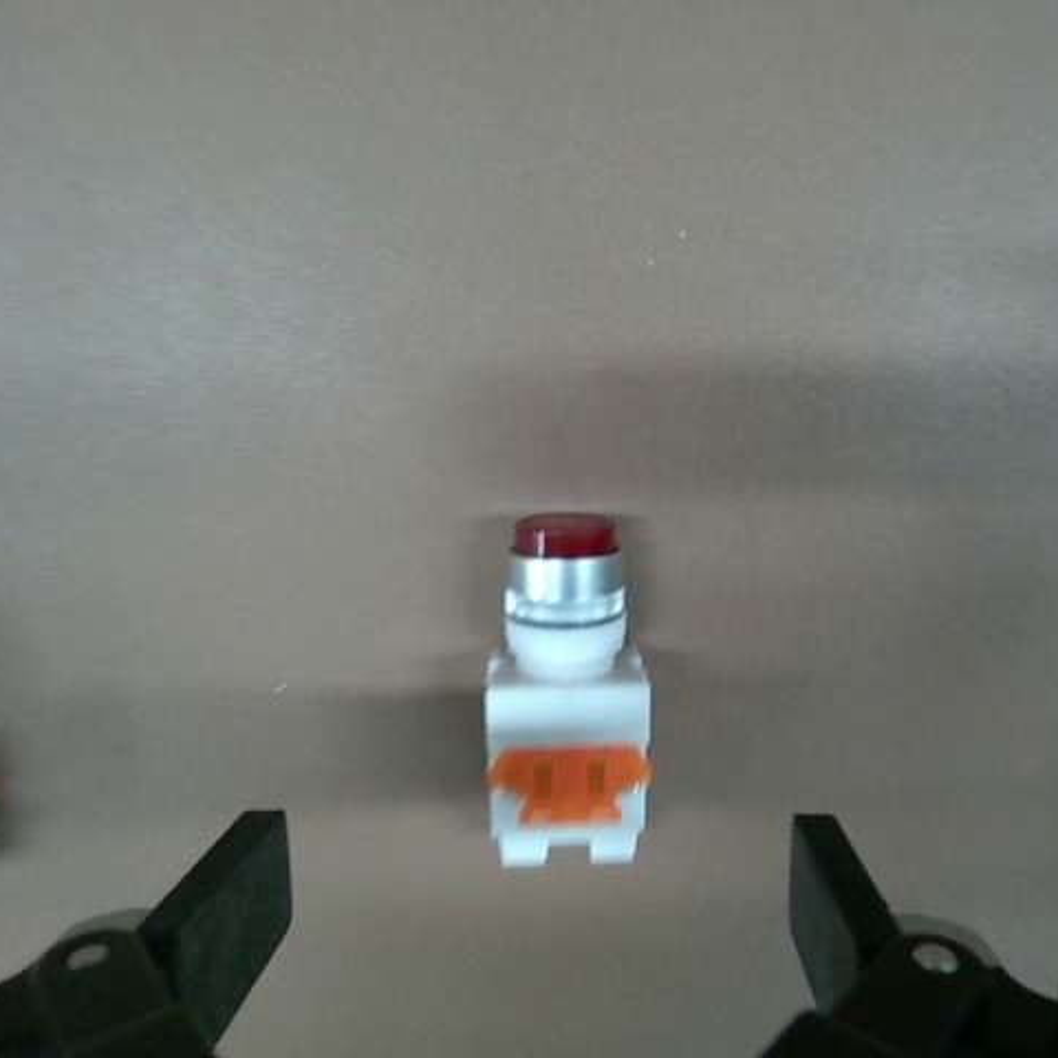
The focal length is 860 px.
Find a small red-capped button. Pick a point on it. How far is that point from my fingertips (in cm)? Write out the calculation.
Where the fingertips would meet: pixel (539, 861), depth: about 16.4 cm
Small red-capped button: pixel (545, 534), depth: about 19.5 cm
Forward = object depth - fingertip depth = 19.5 - 16.4 = 3.1 cm
Right of the fingertips: about -0.1 cm
Down from the fingertips: about -6.3 cm
Straight-line distance = sqrt(forward^2 + right^2 + down^2) = sqrt(3.1^2 + (-0.1)^2 + (-6.3)^2) = 7.0 cm
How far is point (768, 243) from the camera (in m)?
0.20
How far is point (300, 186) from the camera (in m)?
0.19
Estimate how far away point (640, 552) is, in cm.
21.5
